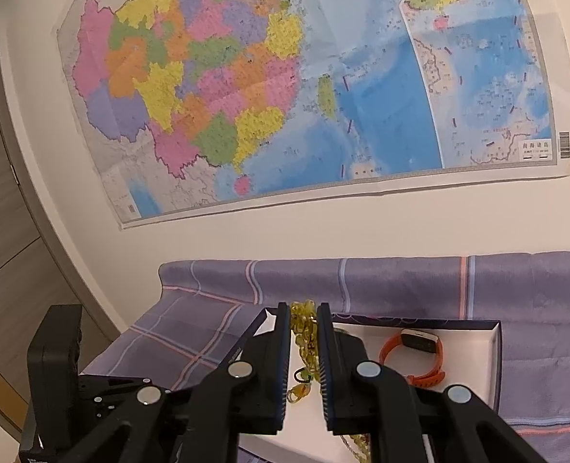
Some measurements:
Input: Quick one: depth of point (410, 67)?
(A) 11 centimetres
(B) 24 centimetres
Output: (B)
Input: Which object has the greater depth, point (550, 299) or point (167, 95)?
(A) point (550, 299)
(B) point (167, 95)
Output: (B)
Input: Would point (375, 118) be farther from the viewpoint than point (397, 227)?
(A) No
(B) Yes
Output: (A)
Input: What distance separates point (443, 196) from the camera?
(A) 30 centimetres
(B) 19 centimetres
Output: (A)
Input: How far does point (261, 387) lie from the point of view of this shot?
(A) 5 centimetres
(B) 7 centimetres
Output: (B)
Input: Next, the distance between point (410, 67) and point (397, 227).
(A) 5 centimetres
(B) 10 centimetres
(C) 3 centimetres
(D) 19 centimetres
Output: (D)
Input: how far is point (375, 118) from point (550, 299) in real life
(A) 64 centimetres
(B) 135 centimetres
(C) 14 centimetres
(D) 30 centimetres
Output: (D)
